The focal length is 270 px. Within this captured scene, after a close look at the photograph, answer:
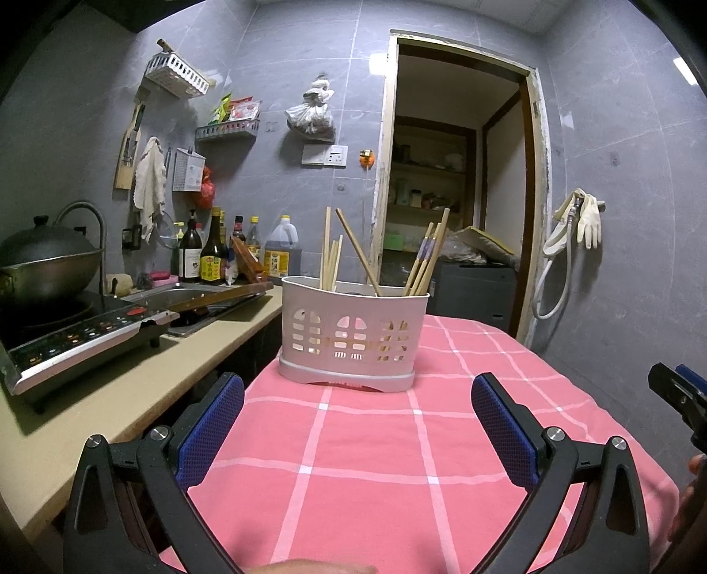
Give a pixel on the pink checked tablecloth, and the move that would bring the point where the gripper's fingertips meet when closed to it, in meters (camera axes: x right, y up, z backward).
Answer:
[376, 464], offset (0.018, -0.110, -0.074)

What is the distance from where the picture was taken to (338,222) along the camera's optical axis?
0.989 meters

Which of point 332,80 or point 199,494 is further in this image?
point 332,80

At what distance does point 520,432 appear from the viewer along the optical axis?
6.5 centimetres

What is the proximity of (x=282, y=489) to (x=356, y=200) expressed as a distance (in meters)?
0.958

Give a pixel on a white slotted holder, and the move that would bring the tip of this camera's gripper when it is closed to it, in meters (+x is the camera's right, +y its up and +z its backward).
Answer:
(351, 338), offset (-0.004, -0.014, -0.193)

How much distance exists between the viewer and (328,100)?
0.886 metres

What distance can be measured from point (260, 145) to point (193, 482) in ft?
3.807

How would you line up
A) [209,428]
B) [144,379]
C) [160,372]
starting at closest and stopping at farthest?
[209,428] < [144,379] < [160,372]

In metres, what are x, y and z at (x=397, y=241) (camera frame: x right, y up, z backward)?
(0.345, 0.461, -2.152)

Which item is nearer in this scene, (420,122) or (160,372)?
(160,372)

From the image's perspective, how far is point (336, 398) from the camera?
31.0cm

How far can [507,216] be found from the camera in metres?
1.549

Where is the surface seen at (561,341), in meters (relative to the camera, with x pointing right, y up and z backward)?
(0.877, -0.187, -0.900)

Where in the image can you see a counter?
(111, 398)

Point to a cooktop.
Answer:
(84, 342)

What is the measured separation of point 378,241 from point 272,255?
39.3cm

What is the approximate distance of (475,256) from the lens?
144.6 cm

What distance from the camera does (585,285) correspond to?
2.541ft

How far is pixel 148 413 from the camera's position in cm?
20.7

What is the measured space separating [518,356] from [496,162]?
72.90 inches
